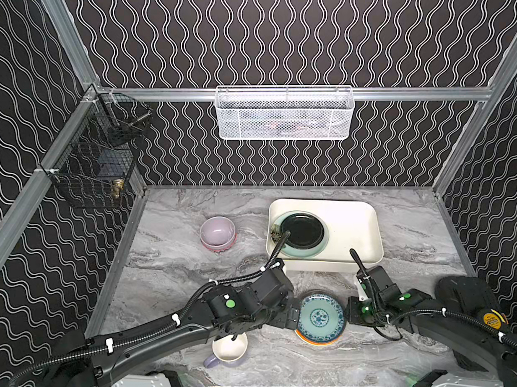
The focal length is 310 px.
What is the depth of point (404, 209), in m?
1.167
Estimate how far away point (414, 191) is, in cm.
121.8
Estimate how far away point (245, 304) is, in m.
0.580
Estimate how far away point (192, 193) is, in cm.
120.6
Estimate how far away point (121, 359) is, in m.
0.429
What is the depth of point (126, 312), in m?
0.913
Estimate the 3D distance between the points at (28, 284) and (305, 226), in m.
0.756
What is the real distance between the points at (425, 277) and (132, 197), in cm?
109.9
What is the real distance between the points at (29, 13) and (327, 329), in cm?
105.1
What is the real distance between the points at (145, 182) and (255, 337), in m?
0.768
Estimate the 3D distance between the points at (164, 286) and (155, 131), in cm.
52.4
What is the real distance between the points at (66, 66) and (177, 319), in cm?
77.7
